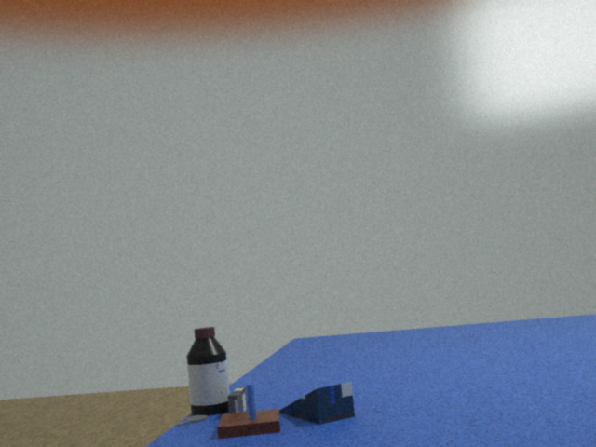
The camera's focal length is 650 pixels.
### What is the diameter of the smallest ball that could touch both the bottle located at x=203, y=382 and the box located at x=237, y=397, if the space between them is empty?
1.1 centimetres

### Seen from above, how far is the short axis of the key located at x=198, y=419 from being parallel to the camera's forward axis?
50 deg

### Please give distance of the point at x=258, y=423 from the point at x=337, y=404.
10.5 centimetres

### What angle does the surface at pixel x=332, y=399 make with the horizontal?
90 deg

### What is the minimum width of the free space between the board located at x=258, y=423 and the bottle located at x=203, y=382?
7.2 centimetres

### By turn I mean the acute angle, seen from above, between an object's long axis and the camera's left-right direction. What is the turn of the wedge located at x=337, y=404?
61 deg

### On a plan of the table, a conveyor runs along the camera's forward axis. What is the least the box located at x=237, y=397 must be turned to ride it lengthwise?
6 deg

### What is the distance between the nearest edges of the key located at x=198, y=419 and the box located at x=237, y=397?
3.2 centimetres

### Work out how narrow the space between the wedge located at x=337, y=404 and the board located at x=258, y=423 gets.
1.9 centimetres

